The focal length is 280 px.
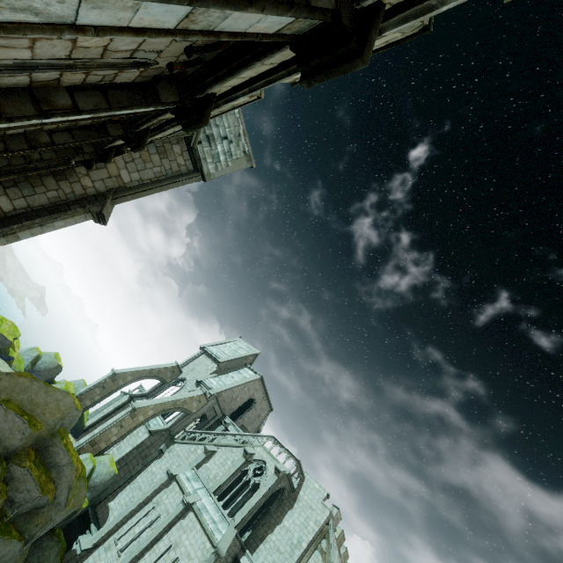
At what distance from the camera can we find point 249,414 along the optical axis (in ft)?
116

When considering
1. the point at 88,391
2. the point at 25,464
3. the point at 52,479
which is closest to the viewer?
the point at 25,464

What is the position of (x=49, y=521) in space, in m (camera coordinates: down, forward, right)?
(13.37, 15.70, -12.92)

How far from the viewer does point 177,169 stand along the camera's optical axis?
1500 centimetres

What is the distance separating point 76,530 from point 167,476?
23.8 feet

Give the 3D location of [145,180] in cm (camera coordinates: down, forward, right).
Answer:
(-505, 1410, -681)

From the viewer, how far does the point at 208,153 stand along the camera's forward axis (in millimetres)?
16234

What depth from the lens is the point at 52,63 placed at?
113 inches

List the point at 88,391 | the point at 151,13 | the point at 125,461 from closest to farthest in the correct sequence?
the point at 151,13 → the point at 125,461 → the point at 88,391

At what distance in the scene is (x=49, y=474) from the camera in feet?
53.4

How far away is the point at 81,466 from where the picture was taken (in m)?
18.0

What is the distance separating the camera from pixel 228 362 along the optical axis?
35656 millimetres

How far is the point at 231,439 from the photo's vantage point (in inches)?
1046

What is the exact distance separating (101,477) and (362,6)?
99.4 feet

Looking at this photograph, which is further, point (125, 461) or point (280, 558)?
point (125, 461)

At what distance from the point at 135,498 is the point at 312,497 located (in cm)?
1482

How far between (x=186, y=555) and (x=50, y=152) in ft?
79.9

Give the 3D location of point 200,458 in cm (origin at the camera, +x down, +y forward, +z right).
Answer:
(1584, 2516, -727)

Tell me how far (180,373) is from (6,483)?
2127cm

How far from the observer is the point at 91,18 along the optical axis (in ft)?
5.22

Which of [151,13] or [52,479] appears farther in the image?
[52,479]

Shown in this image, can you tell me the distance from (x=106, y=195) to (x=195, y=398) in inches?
903
